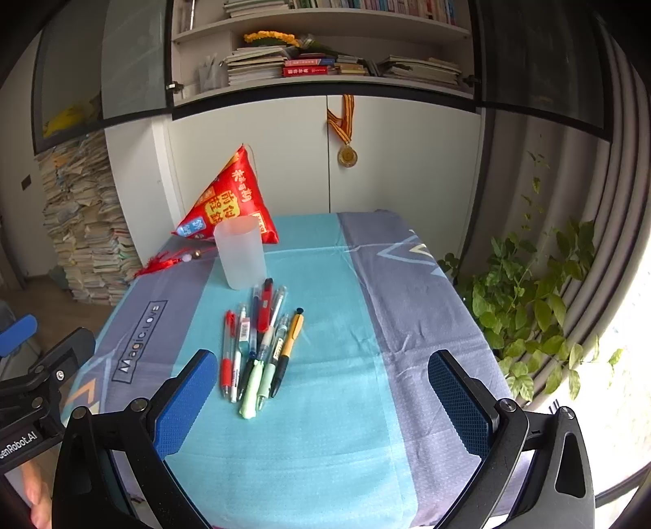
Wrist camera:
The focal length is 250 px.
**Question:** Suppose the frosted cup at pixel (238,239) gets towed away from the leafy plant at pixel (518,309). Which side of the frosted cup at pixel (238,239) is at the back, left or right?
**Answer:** right

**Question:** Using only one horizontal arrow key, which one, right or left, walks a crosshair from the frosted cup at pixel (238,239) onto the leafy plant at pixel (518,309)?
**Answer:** right

